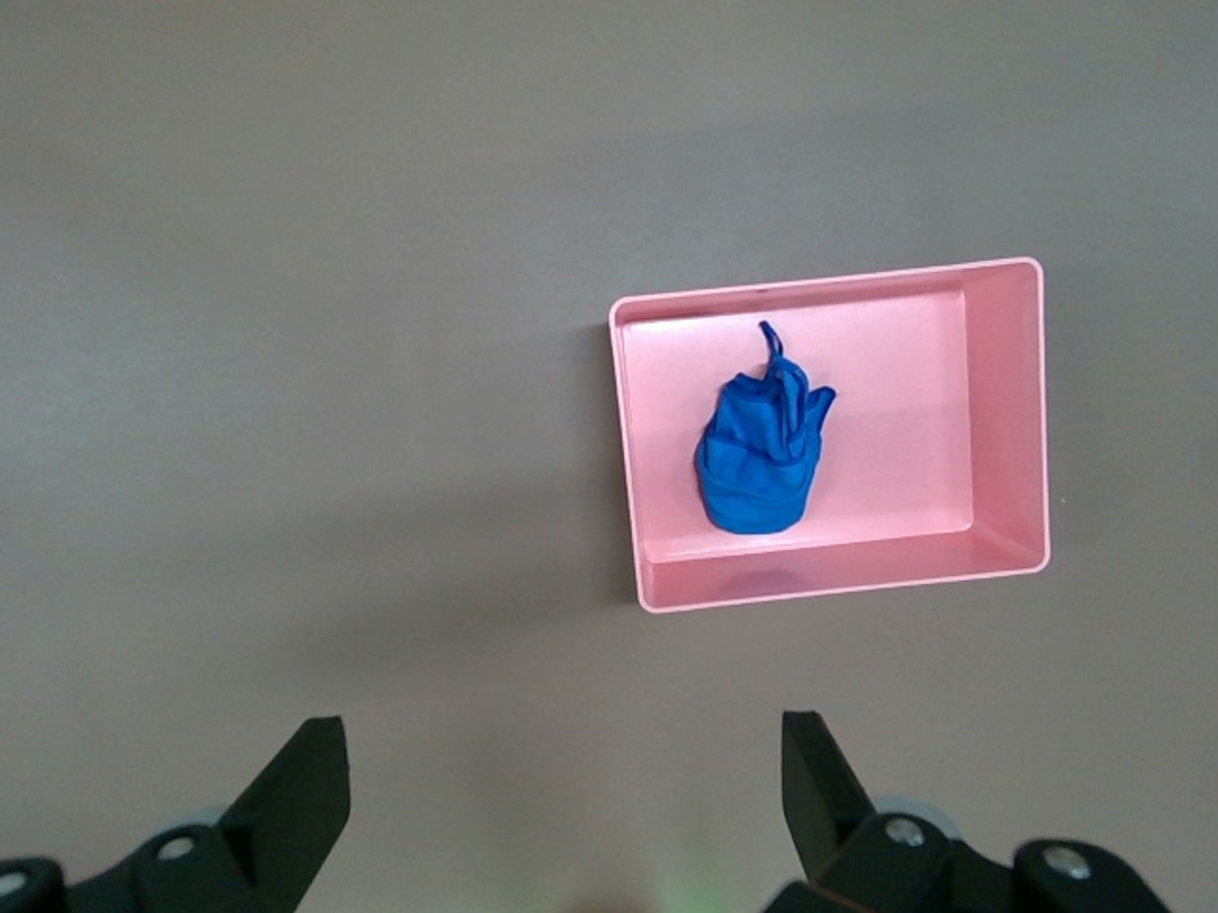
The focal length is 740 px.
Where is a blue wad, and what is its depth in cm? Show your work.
Position in the image: (762, 449)
Endpoints: (736, 534), (784, 354)
Apparent size = √((784 − 736)² + (534 − 354)²) = 186 px
Real size ≈ 16.0 cm
Distance = focal length × real size / apparent size = 740 × 16.0 / 186 = 63.7 cm
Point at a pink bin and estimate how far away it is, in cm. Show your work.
Position in the image: (838, 581)
Endpoints: (624, 457), (1044, 413)
Apparent size = √((1044 − 624)² + (457 − 413)²) = 422 px
Real size ≈ 33.3 cm
Distance = focal length × real size / apparent size = 740 × 33.3 / 422 = 58.4 cm
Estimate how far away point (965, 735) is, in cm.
68.8
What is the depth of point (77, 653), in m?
0.671
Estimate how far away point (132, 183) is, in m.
0.613
